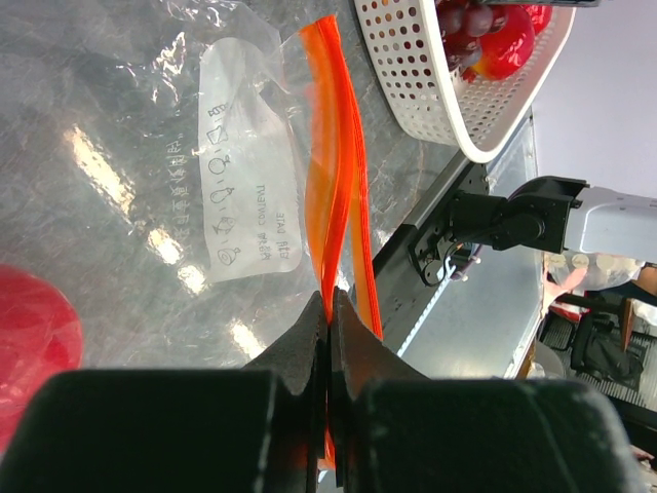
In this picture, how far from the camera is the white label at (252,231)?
31 cm.
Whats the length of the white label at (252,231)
17 cm.
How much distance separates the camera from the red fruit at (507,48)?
44 cm.
